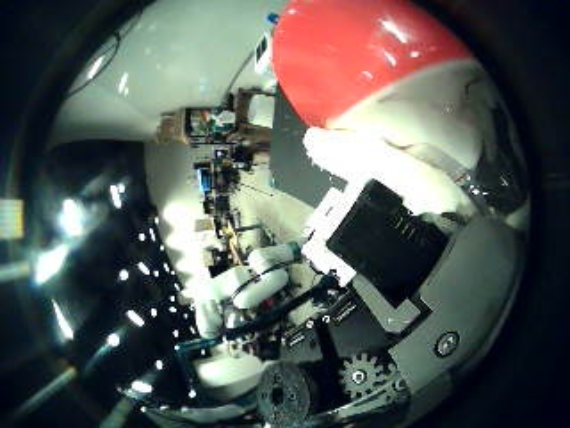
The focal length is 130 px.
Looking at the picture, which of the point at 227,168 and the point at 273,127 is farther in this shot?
the point at 227,168

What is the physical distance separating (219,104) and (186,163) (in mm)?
4100

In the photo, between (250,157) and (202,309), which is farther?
(250,157)

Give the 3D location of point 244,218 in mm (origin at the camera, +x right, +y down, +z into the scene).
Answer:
(-1128, 216, 3958)

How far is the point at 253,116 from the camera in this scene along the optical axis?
102.8 centimetres

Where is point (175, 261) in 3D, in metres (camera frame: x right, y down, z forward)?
(-4.876, 2.275, 4.904)

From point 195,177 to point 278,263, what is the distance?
5.60 meters

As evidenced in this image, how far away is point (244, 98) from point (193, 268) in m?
6.86

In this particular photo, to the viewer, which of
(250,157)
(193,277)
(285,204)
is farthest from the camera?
(193,277)

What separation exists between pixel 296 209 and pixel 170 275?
6.70m

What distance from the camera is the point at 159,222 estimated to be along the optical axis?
433.7 cm

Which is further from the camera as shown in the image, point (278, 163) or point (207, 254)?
point (207, 254)

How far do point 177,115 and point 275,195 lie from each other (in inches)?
81.52

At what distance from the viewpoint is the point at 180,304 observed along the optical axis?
15.770 ft

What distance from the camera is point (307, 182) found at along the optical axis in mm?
537

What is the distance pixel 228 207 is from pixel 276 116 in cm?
502.1

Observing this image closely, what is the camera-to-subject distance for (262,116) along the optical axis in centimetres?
101.1

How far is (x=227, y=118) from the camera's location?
106.1cm

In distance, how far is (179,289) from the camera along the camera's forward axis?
4.96 metres

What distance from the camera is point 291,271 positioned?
7.348 ft

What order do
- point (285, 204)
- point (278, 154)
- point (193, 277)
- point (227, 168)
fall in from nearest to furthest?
point (278, 154) → point (285, 204) → point (227, 168) → point (193, 277)

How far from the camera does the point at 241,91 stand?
1.00m

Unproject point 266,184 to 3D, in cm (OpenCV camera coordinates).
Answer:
(-32.0, -51.7, 259.3)
